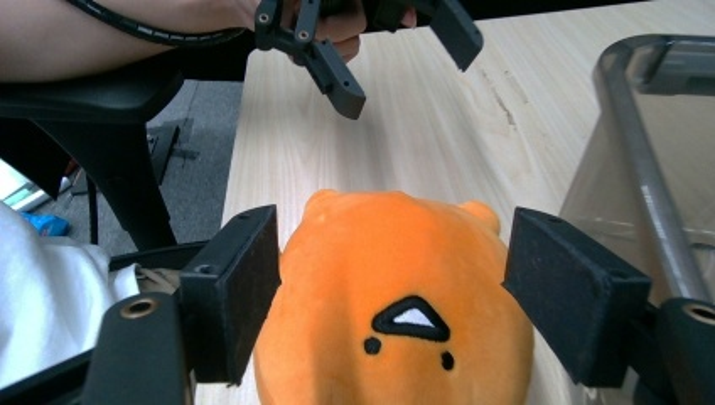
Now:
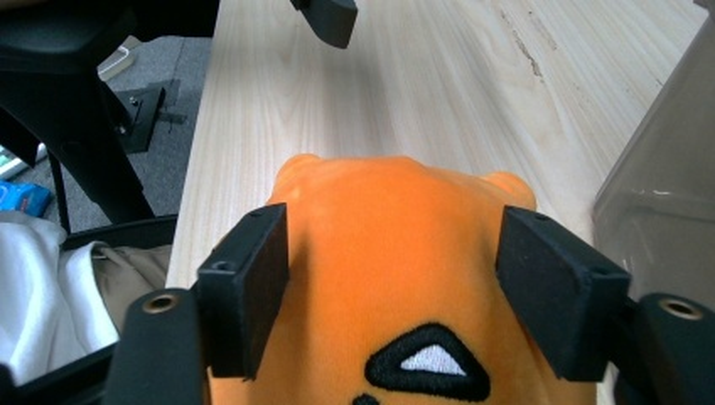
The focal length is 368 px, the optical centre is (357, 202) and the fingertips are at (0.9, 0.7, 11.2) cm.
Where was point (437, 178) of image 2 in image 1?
[422, 206]
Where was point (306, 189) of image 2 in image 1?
[329, 215]
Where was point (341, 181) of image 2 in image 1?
[354, 208]
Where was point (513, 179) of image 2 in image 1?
[482, 207]
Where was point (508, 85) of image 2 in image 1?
[487, 132]
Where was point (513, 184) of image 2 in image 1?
[482, 211]
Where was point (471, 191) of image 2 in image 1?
[448, 215]
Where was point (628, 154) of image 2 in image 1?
[572, 190]
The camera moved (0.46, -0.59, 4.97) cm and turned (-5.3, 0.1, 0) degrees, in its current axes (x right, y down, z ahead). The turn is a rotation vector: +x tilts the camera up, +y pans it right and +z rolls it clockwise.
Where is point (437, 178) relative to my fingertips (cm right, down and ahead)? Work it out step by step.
Same point in image 1: (422, 206)
Lens distortion: small
Corrected for the turn = (422, 206) rotated by (5.3, -0.1, 0) degrees = (422, 172)
Shift in x = 422 - 437 = -15 px
Pixels from centre = 422 - 357 = 65 px
Depth = (focal length * move right - pixels from centre * move ahead) / shift = (368 * 0.46 - 65 * 4.97) / (-15) = (169.28 - 323.05) / (-15) = -153.77 / (-15) = 10.3 cm
Right of the camera = (x - centre x) * depth / focal length = (437 - 357) * 10.3 / 368 = 2.2 cm
Down from the camera = (y - centre y) * depth / focal length = (178 - 202) * 10.3 / 368 = -0.7 cm
Offset = (right, down, depth) - fingertips = (2.2, -0.7, 10.3) - (0.9, 0.7, 11.2) = (1.3, -1.4, -0.9) cm
Between the fingers? maybe
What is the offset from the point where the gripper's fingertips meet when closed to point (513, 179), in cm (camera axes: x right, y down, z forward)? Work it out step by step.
Same point in image 1: (482, 207)
Lens distortion: small
Corrected for the turn = (482, 207) rotated by (5.3, -0.1, 0) degrees = (482, 173)
Shift in x = 482 - 513 = -31 px
Pixels from centre = 482 - 357 = 125 px
Depth = (focal length * move right - pixels from centre * move ahead) / shift = (368 * 0.46 - 125 * 4.97) / (-31) = (169.28 - 621.25) / (-31) = -451.97 / (-31) = 14.6 cm
Right of the camera = (x - centre x) * depth / focal length = (513 - 357) * 14.6 / 368 = 6.2 cm
Down from the camera = (y - centre y) * depth / focal length = (179 - 202) * 14.6 / 368 = -0.9 cm
Offset = (right, down, depth) - fingertips = (6.2, -0.9, 14.6) - (0.9, 0.7, 11.2) = (5.3, -1.6, 3.4) cm
Between the fingers? no
